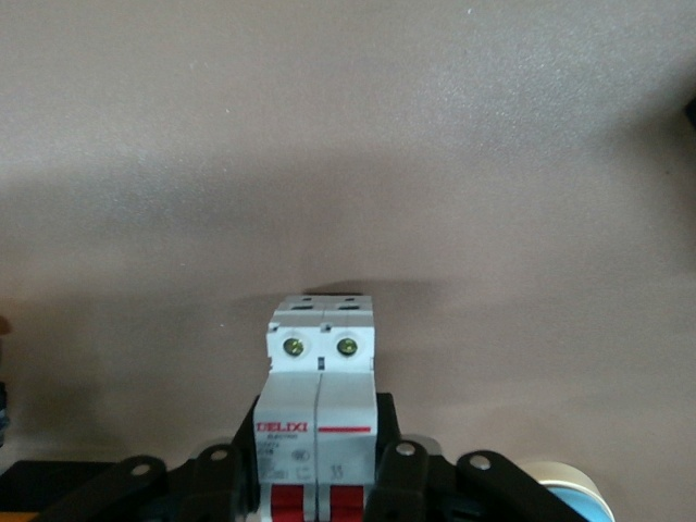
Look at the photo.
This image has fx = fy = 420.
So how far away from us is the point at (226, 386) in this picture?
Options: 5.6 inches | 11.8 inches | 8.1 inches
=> 8.1 inches
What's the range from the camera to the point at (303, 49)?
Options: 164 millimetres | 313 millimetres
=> 164 millimetres
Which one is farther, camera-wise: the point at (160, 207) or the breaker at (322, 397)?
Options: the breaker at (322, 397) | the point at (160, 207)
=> the point at (160, 207)
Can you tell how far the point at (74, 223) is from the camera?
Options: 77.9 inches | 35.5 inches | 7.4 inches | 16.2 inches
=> 7.4 inches
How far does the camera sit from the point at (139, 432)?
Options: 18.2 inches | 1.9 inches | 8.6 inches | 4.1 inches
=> 8.6 inches
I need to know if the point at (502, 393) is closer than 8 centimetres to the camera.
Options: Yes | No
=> No
